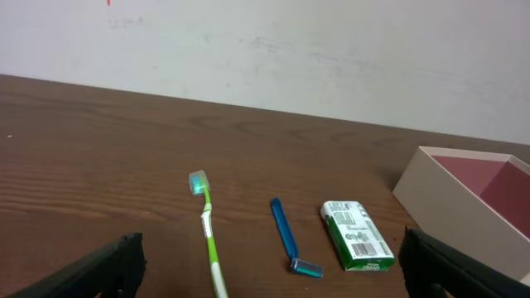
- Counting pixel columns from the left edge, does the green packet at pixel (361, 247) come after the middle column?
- yes
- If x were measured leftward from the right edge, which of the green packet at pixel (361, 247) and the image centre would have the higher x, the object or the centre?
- the centre
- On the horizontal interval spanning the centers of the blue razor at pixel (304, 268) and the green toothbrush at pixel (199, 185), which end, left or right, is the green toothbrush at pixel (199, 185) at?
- left
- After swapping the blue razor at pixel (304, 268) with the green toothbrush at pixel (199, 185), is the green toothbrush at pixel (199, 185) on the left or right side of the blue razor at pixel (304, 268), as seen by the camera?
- right
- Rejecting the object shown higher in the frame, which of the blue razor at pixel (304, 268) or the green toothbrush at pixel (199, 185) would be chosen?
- the blue razor
